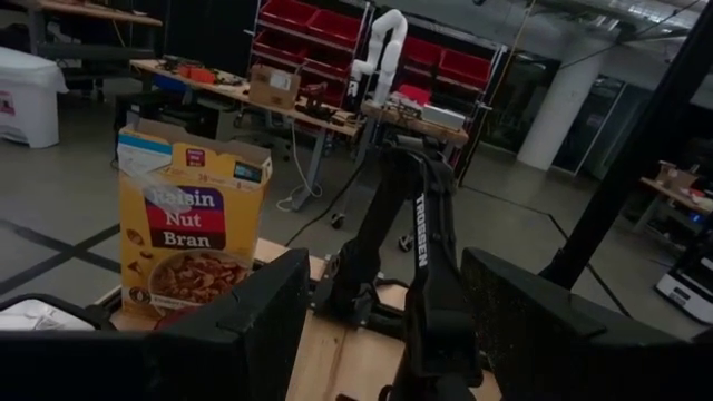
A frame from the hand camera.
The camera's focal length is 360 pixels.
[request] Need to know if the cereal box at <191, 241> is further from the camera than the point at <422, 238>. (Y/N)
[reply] Y
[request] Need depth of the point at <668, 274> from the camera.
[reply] 3.38 m
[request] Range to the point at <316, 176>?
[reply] 3.18 m
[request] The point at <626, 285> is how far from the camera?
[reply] 3.45 m
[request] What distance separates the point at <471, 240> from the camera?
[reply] 3.42 m
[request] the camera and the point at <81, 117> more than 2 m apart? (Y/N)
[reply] Y
